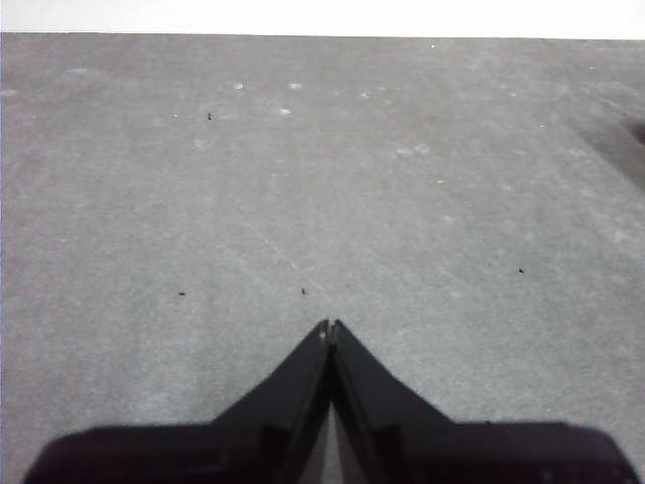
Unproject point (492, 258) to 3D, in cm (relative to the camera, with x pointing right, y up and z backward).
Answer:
(11.3, -1.1, -31.9)

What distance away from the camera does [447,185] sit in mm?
391

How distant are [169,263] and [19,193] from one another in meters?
0.15

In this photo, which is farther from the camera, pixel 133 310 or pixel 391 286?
pixel 391 286

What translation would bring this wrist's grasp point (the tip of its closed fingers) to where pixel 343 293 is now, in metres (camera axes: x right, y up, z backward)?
(0.008, -0.005, -0.153)

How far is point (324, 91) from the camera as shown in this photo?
21.04 inches

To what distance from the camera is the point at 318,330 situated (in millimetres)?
122

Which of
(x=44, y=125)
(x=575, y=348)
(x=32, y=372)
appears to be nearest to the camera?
(x=32, y=372)

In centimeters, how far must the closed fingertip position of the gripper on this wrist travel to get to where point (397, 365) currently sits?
12.6

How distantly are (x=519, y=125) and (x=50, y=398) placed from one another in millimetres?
474

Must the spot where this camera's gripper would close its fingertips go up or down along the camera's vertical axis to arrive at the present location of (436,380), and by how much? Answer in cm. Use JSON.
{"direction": "down", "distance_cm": 4.5}

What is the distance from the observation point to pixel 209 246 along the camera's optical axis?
1.027 feet

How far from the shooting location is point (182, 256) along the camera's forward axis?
11.95 inches

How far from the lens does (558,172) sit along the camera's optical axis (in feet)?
1.36

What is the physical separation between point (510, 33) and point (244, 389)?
2.387 ft

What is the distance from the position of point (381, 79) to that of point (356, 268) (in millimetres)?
352

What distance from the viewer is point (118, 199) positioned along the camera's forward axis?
1.144ft

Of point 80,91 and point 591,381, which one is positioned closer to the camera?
point 591,381

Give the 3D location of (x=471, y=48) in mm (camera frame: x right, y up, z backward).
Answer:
(209, 288, -683)

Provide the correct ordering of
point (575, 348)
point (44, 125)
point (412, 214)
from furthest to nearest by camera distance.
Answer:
point (44, 125) > point (412, 214) > point (575, 348)

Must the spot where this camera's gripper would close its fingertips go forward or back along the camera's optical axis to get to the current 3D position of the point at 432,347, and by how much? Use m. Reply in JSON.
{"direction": "forward", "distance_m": 0.125}

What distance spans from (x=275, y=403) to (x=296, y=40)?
67.0 centimetres

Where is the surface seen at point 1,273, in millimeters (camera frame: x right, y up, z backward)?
(-202, -19, -283)

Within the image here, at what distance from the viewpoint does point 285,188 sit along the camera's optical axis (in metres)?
0.37

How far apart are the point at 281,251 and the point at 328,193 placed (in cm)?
8.1

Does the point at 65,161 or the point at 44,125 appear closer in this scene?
the point at 65,161

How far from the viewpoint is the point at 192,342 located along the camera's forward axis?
251 mm
